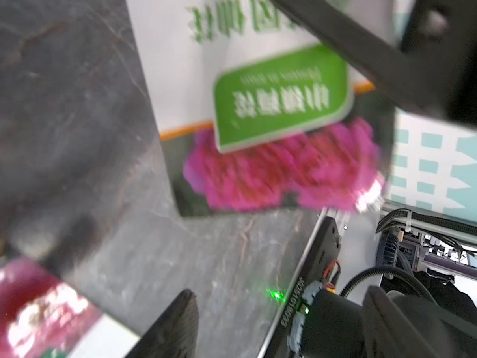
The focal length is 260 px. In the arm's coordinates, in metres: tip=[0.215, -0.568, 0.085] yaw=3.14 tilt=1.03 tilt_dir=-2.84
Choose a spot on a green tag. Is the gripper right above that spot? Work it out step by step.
Green tag: pixel (289, 93)
Going straight down, the gripper lands at: (164, 251)
Error right in the picture ≈ 0.025 m
Error up in the picture ≈ 0.071 m
Picture right, in the arm's axes = (cos(yaw), sin(yaw)) = (cos(3.14), sin(3.14)) = (-1.000, 0.002)
Picture up, in the arm's axes = (-sin(yaw), cos(yaw)) = (-0.002, -1.000)
Move = error right × picture right + error up × picture up = 0.025 × (-1.000, 0.002) + 0.071 × (-0.002, -1.000) = (-0.025, -0.071) m
Target = tip + move = (0.215, -0.568) + (-0.025, -0.071) = (0.190, -0.639) m
Length of the move = √((-0.025)² + (-0.071)²) = 0.075 m
Lined up (within 0.02 m)? 0.075 ≥ 0.02, so no
